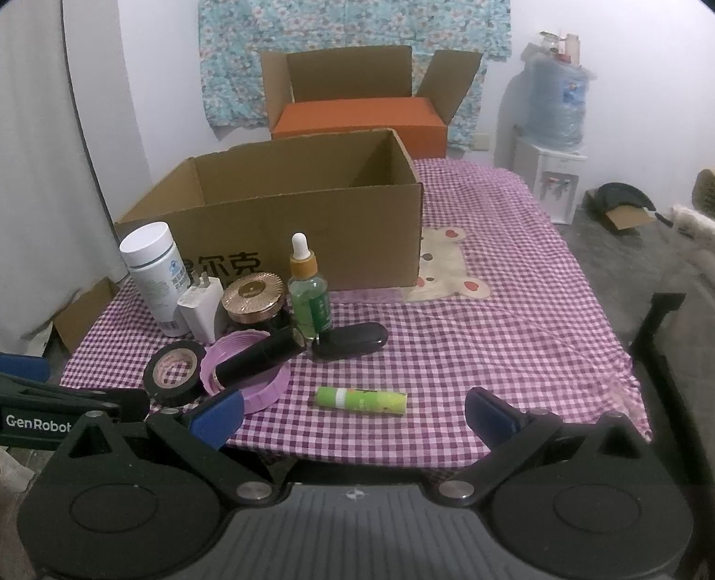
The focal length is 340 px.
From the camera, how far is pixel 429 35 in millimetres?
1162

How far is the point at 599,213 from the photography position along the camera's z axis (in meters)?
1.493

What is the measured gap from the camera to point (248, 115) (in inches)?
55.76

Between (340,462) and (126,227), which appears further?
(126,227)

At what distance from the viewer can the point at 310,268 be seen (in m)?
0.266

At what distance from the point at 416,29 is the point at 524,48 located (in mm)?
504

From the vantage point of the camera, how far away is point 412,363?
277 millimetres

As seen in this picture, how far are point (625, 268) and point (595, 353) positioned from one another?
1320 millimetres

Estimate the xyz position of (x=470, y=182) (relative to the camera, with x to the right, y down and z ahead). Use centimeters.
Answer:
(19.5, -18.9, 55.8)

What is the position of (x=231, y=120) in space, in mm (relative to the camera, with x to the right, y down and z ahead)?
(-588, -810, 1414)

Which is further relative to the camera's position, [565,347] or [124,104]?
[124,104]

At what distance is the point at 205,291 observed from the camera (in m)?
0.296

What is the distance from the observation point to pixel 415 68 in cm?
123.0

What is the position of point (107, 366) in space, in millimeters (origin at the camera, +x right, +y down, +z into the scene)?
(-264, 77, 289)

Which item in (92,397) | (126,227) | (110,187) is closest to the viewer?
(92,397)

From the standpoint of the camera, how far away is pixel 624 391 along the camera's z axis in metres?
0.225

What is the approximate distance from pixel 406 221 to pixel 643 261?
158.3cm

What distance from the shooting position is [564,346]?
26.9 cm

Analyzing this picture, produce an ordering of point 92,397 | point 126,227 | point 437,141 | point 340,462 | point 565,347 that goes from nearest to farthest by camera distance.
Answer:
point 92,397 → point 340,462 → point 565,347 → point 126,227 → point 437,141

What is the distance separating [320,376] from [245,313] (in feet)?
0.267

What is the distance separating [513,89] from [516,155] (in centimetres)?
32.9

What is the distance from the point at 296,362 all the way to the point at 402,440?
4.44 inches

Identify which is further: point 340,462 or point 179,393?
point 179,393
